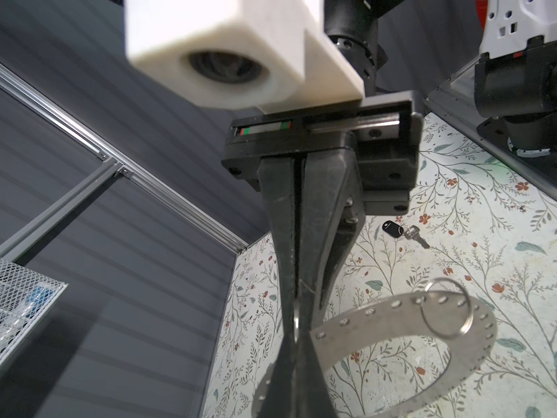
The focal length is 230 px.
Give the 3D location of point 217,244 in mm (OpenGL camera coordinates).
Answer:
(-215, -118, -863)

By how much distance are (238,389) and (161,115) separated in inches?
25.16

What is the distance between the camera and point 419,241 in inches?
14.46

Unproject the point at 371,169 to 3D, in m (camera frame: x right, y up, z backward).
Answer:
(0.049, 0.020, -0.120)

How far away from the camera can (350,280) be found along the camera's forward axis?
0.428m

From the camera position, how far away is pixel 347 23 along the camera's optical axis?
0.485ft

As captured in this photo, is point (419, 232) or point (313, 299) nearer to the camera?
point (313, 299)

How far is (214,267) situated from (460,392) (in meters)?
0.692

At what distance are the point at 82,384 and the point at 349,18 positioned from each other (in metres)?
0.648

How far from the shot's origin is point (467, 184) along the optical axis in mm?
363

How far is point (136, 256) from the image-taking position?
634 mm

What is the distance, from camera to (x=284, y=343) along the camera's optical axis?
84mm

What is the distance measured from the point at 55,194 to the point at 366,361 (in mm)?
716

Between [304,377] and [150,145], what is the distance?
76.5 cm

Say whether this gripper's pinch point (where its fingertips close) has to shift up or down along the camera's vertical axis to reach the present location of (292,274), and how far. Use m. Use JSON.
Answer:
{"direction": "up", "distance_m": 0.024}

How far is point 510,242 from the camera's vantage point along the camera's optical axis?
0.277 metres

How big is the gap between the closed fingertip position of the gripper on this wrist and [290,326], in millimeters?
8

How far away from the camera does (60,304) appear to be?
48.5 cm

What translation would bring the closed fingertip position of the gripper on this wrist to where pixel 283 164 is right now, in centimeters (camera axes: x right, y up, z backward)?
(-0.4, 7.0, -1.6)

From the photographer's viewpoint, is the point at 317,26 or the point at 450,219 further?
the point at 450,219

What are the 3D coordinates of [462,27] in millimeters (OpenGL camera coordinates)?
(406, 373, -487)

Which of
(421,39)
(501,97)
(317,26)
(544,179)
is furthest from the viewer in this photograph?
(421,39)

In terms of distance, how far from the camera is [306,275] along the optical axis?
0.332ft

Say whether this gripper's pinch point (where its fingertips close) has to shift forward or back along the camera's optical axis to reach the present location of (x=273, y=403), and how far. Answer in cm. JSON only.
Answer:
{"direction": "back", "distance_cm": 3.3}

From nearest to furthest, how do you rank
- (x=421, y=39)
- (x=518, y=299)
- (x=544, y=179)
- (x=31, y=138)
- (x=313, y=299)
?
(x=313, y=299)
(x=518, y=299)
(x=544, y=179)
(x=421, y=39)
(x=31, y=138)

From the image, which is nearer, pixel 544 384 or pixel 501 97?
pixel 544 384

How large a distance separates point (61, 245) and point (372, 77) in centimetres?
66.5
